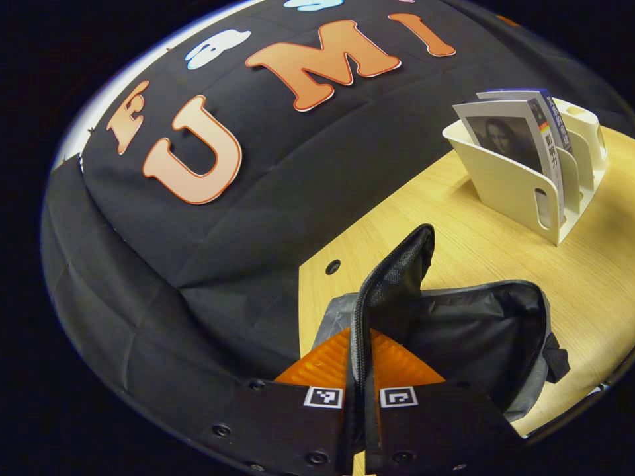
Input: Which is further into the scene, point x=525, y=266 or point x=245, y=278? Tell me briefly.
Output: The farther one is point x=245, y=278.
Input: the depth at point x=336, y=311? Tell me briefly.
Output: Around 43.2 centimetres.
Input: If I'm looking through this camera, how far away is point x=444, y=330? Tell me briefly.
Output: Looks like 24.6 centimetres.
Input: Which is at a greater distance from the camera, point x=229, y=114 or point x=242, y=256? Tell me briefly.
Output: Point x=242, y=256, it's more distant.
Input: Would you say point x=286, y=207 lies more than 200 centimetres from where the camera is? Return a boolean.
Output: false
